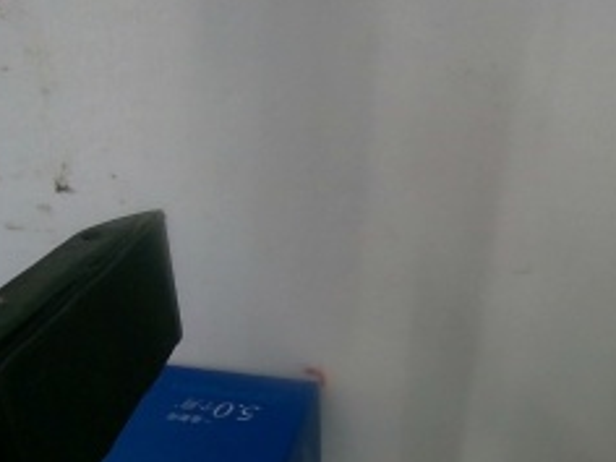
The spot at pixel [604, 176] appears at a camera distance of 199 mm.
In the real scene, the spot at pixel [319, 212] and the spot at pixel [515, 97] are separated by 89 mm, point to point.
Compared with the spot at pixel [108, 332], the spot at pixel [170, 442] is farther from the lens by 138 mm.
